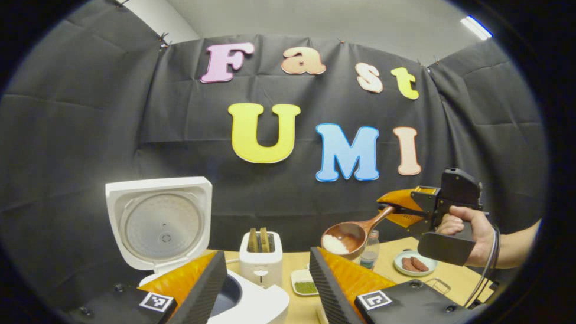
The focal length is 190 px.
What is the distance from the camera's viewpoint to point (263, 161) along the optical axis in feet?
2.96

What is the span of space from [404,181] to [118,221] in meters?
1.27

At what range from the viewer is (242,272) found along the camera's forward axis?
0.48m

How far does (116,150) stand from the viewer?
62.5 centimetres

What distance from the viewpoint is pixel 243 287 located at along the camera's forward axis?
34.4 cm

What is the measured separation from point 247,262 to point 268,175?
0.50 m

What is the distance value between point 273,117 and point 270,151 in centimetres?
19.9

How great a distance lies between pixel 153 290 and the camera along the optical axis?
5.9 centimetres

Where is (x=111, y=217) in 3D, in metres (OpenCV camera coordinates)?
(-0.332, 0.117, 0.224)

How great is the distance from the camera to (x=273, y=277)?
490mm

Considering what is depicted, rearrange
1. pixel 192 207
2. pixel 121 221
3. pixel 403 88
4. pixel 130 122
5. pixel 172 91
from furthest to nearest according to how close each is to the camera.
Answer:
pixel 403 88 → pixel 172 91 → pixel 130 122 → pixel 192 207 → pixel 121 221

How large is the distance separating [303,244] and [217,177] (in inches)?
23.58

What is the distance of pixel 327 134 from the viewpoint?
94.4 centimetres

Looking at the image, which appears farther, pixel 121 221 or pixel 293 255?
pixel 293 255

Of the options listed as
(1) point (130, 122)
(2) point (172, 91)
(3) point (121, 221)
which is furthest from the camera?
(2) point (172, 91)

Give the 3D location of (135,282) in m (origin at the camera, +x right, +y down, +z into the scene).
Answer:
(-0.807, 0.747, 0.557)

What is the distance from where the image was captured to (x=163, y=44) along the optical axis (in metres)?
0.84

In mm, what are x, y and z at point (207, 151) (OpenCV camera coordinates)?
(-393, -63, 866)

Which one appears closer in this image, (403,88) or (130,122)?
(130,122)

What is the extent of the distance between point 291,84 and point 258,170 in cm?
55.4

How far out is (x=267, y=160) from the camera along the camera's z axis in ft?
2.97

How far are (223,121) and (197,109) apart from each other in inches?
6.76

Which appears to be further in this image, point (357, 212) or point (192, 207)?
point (357, 212)
